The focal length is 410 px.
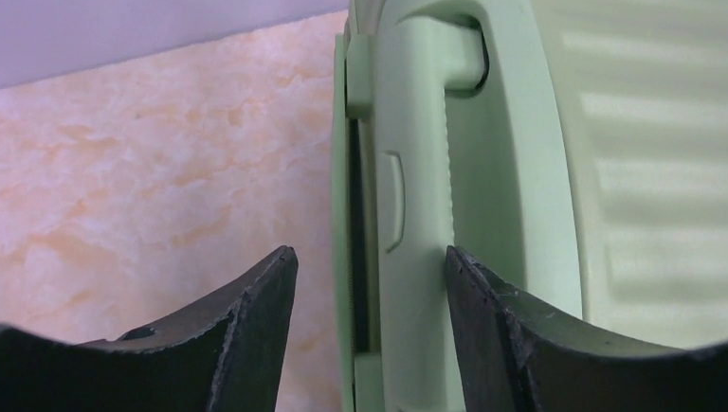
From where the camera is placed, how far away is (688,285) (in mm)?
162

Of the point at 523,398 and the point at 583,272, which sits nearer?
the point at 523,398

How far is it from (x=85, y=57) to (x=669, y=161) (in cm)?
44.2

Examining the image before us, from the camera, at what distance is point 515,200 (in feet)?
0.496

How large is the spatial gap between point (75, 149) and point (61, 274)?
107 millimetres

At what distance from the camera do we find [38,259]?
0.320m

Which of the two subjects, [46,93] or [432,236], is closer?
[432,236]

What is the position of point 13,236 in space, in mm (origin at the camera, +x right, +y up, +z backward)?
(-276, -24, -322)

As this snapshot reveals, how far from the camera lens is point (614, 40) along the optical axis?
0.187 metres

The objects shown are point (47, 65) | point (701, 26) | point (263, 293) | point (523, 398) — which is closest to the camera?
point (523, 398)

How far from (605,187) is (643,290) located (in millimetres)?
42

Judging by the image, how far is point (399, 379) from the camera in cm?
15.1

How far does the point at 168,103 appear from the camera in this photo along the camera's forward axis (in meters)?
0.379

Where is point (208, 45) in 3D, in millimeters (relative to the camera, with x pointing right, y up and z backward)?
(-155, 159, -405)

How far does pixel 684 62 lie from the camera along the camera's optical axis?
19.4 centimetres

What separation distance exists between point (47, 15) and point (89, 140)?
100 millimetres

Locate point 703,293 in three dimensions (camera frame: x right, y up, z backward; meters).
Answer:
(0.138, -0.035, -0.163)

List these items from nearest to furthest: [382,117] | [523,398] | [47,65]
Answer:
[523,398], [382,117], [47,65]

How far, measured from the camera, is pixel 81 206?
0.338 m

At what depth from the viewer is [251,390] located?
9.4 centimetres

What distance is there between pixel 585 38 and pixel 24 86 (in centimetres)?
43.8

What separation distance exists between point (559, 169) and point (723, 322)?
93 millimetres
